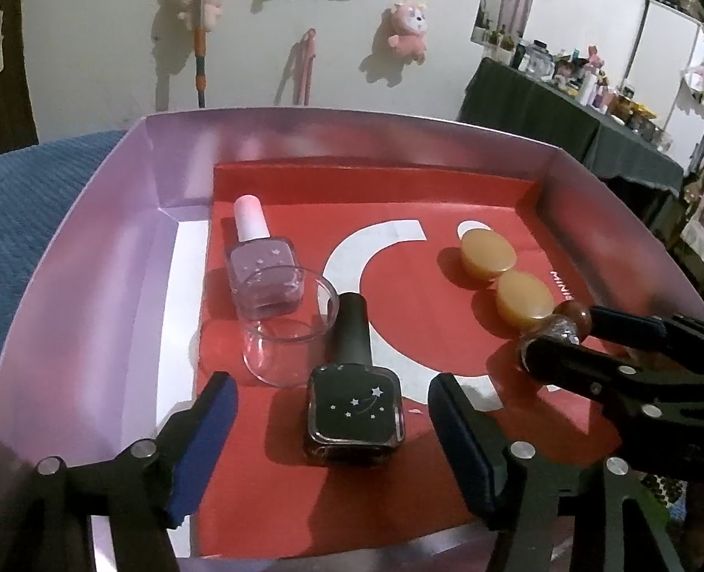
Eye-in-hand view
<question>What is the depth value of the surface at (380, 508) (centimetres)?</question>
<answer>11.0 centimetres</answer>
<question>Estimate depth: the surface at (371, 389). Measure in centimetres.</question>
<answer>12.3 centimetres</answer>
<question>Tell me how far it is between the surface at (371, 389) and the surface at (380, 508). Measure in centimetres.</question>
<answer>4.6 centimetres</answer>
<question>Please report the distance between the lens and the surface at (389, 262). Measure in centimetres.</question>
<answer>20.7 centimetres</answer>
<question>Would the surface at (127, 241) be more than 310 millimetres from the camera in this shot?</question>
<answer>no</answer>
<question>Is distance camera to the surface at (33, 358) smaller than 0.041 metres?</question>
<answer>no</answer>
